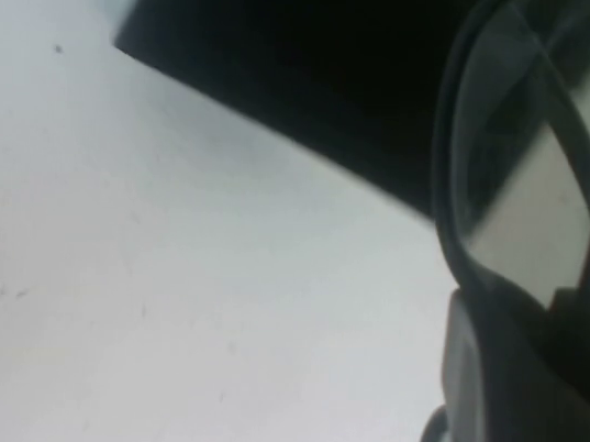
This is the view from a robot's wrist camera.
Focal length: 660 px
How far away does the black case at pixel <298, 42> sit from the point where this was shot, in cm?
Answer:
27
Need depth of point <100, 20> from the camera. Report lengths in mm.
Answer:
302
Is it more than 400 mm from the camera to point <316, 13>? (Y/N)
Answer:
N.
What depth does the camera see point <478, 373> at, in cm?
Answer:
9
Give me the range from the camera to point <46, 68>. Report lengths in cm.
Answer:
31
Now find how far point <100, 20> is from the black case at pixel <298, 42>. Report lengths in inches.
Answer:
4
